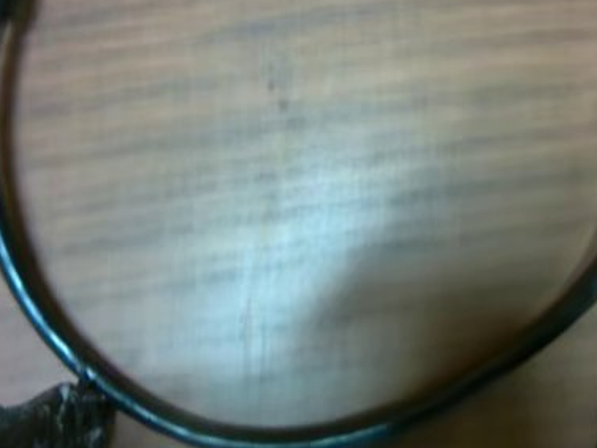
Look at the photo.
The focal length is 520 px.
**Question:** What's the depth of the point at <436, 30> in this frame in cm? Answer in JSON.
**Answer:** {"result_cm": 10.1}

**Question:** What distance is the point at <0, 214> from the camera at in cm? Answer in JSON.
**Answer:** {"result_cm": 10.7}

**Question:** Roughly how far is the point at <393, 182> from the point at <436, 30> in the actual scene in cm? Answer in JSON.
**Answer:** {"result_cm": 3.2}

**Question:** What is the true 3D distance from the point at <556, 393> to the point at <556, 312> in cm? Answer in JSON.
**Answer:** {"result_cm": 1.5}

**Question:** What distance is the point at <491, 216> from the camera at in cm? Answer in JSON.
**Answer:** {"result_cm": 9.5}

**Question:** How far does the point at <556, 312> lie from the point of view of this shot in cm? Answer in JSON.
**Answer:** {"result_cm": 8.9}

